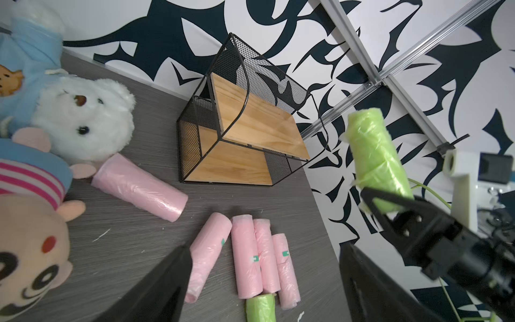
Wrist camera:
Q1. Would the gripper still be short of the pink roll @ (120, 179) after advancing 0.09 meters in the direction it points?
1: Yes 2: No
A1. 1

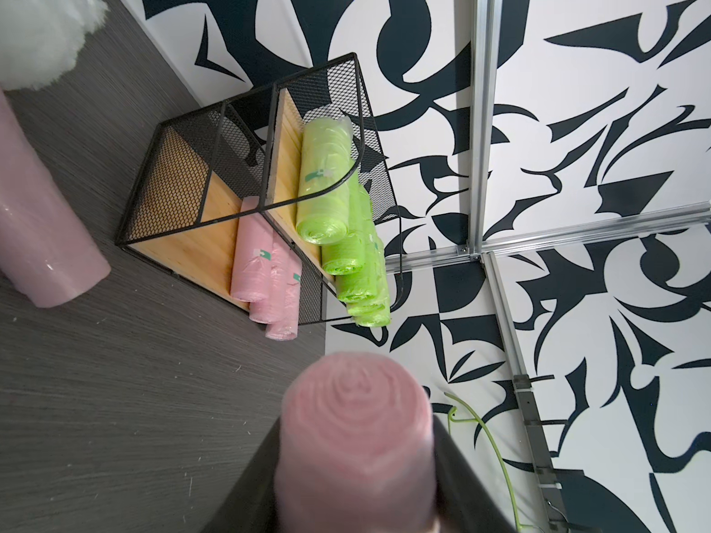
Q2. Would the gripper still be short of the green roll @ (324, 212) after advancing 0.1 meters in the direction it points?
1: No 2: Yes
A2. 2

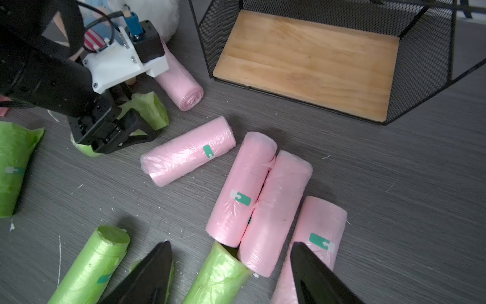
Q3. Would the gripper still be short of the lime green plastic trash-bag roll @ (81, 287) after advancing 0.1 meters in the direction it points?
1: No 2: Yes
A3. 1

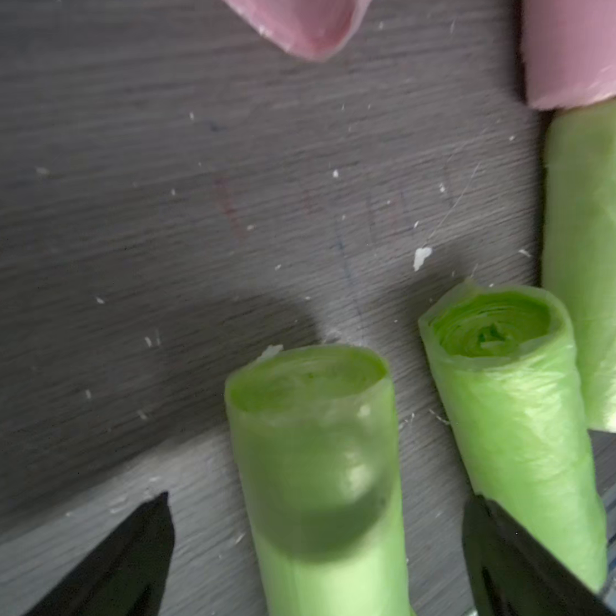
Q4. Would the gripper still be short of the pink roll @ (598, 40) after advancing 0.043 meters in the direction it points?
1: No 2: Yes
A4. 2

